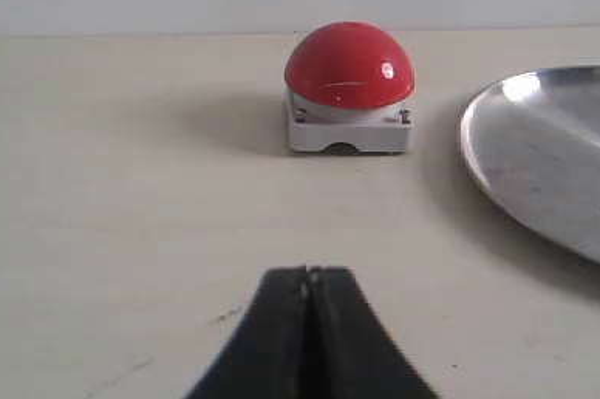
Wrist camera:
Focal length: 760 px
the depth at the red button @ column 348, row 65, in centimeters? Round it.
About 52 cm from the camera.

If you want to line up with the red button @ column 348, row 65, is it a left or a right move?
Right for the red button @ column 348, row 65.

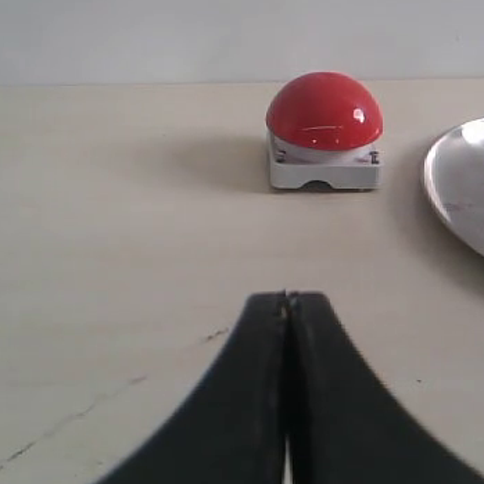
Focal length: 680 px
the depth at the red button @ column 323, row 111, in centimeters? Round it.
About 52 cm from the camera.

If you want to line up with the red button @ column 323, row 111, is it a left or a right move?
Right for the red button @ column 323, row 111.

